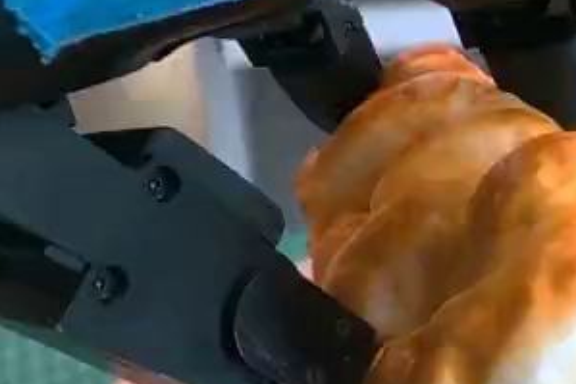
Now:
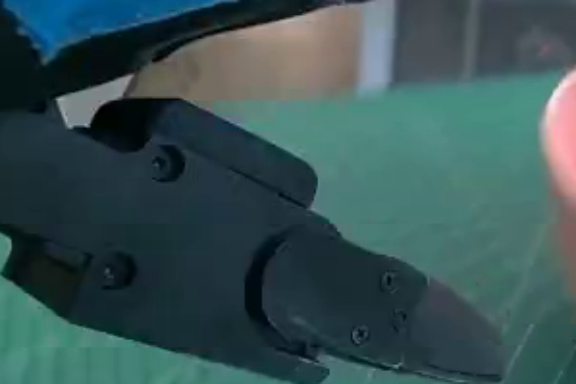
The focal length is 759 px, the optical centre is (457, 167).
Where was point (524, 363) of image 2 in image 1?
out of view
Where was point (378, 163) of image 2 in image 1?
out of view
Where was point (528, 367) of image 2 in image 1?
out of view
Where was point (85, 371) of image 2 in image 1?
out of view
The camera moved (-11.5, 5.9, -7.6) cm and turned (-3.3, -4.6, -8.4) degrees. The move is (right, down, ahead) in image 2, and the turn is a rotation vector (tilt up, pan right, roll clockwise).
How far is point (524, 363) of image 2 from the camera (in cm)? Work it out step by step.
Same point in image 1: out of view, so can't triangulate
Depth by eye ≈ 32.1 cm
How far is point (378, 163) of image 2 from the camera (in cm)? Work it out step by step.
Same point in image 1: out of view, so can't triangulate
Depth by eye ≈ 43.6 cm
